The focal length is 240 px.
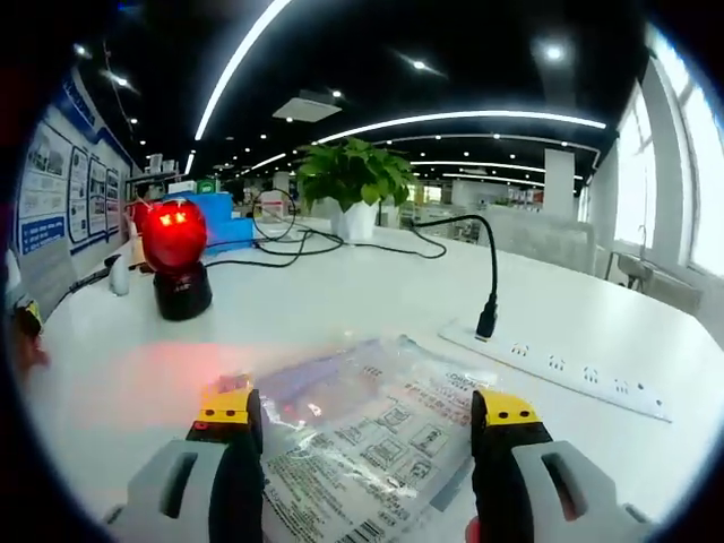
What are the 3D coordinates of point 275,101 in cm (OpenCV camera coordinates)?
(-172.0, -304.5, 298.8)

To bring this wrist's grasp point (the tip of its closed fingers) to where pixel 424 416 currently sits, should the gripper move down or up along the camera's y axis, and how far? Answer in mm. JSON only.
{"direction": "down", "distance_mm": 20}

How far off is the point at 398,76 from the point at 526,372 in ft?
12.043

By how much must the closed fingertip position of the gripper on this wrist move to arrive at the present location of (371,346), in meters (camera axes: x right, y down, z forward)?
(-0.015, -0.001, 0.062)

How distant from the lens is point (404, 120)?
3662mm

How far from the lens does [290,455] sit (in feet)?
0.273

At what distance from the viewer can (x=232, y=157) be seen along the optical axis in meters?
4.994

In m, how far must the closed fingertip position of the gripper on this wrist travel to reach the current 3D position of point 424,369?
0.040

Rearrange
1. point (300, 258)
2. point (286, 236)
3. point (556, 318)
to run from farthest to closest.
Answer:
point (286, 236), point (300, 258), point (556, 318)

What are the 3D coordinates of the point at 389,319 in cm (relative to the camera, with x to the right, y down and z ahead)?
(1.5, 4.4, 25.9)

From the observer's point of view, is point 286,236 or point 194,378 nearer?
point 194,378

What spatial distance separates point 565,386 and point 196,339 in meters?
0.343

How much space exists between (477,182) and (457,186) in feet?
1.612

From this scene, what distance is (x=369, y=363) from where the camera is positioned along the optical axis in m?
0.165

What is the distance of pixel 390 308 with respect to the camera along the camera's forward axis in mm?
285

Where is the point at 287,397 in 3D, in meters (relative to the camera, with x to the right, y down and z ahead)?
(-0.054, 0.073, 0.128)

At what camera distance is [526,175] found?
433.1 centimetres

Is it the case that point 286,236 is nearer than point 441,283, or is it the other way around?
point 441,283

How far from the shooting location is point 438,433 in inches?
4.03

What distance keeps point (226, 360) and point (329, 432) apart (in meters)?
0.120

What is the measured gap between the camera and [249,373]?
0.509 feet

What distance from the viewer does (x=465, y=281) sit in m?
0.397

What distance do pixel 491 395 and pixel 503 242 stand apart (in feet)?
2.684

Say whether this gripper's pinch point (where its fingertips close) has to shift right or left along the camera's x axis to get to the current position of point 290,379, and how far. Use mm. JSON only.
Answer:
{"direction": "left", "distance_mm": 69}

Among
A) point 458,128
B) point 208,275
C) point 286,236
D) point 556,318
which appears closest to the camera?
point 556,318

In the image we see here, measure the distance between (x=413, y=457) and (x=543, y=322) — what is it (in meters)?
0.256

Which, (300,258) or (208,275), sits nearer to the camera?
(208,275)
